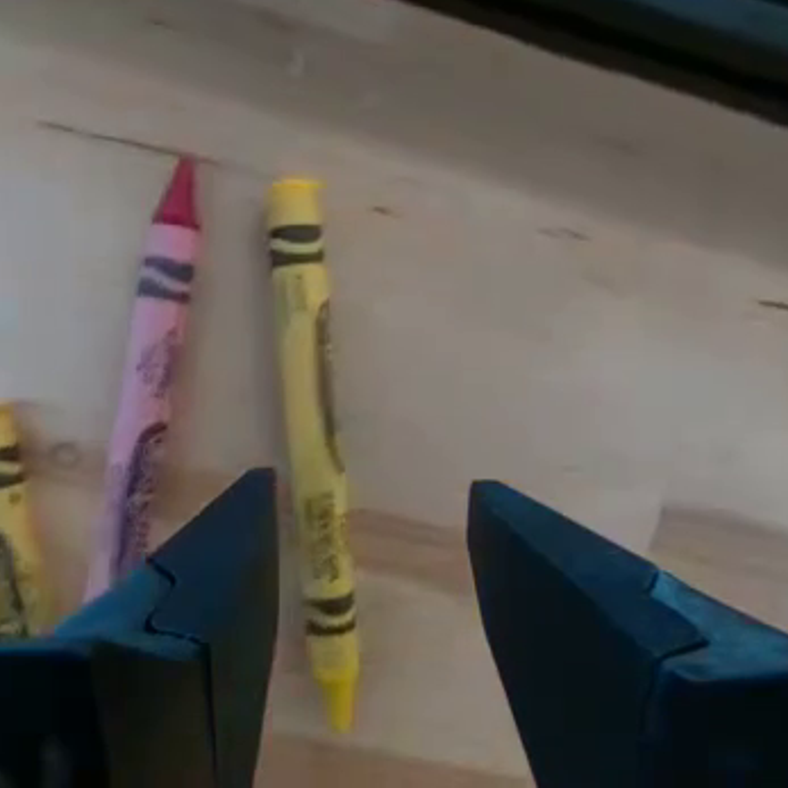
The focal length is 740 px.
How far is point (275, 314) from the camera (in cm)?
12.6
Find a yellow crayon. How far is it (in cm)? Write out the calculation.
Position in the image: (309, 425)
Edge pixels: (290, 177), (340, 731)
Apparent size = √((340 - 290)² + (731 - 177)²) = 556 px
Actual size ≈ 9.6 cm
Distance = focal length · actual size / apparent size = 740 · 9.6 / 556 = 12.8 cm
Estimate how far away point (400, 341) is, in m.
0.13
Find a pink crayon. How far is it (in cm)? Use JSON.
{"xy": [151, 359], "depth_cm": 12.3}
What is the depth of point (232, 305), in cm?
12.8
